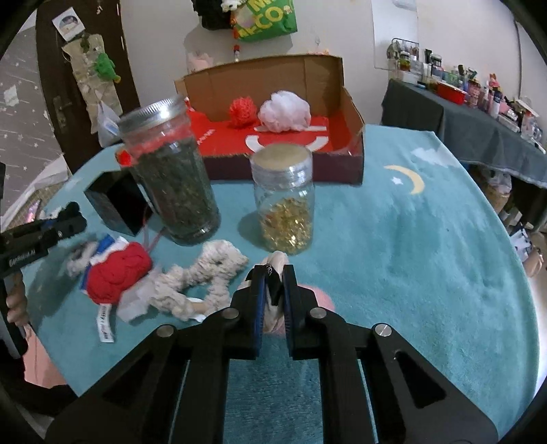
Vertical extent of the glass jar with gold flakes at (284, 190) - 7.6 centimeters
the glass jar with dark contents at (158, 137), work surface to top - 12.2 centimeters
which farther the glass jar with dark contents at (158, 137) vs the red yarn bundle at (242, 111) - the red yarn bundle
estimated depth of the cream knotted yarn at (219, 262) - 14.7 centimeters
